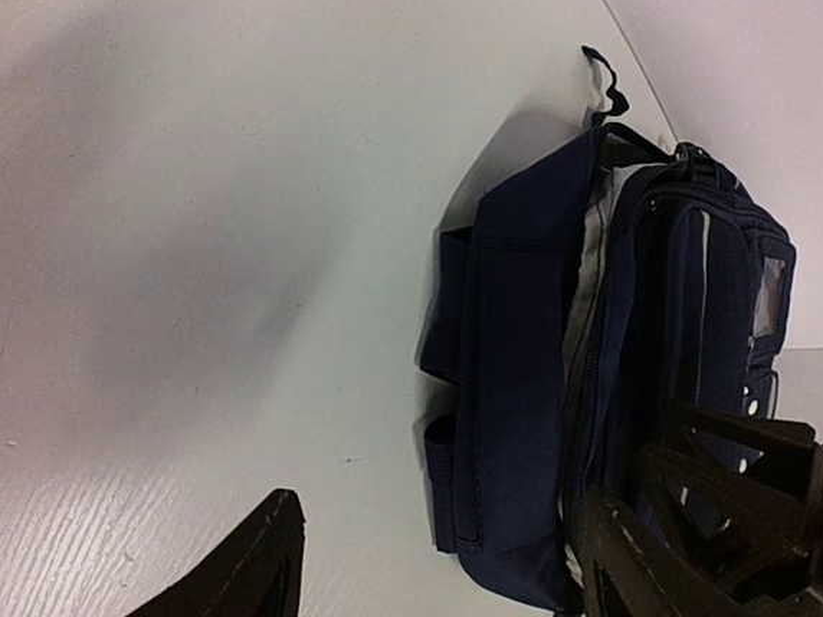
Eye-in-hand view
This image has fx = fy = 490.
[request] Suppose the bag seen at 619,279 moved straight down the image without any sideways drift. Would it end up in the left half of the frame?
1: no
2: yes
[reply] 1: no
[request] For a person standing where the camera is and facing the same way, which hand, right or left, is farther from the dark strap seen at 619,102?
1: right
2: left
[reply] 2: left
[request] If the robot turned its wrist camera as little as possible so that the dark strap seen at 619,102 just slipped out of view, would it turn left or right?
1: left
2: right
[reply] 1: left
